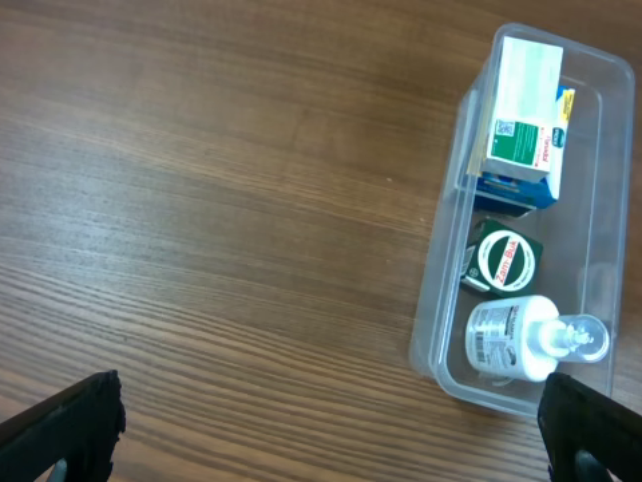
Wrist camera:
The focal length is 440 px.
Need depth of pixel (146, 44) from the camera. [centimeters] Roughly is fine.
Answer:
45 cm
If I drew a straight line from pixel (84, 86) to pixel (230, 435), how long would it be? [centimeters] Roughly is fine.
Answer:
35 cm
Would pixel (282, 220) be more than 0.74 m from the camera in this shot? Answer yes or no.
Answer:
no
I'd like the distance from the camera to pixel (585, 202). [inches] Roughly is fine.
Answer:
15 in
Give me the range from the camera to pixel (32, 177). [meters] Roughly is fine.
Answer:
0.40 m
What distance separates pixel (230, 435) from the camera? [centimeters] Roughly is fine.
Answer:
36 cm
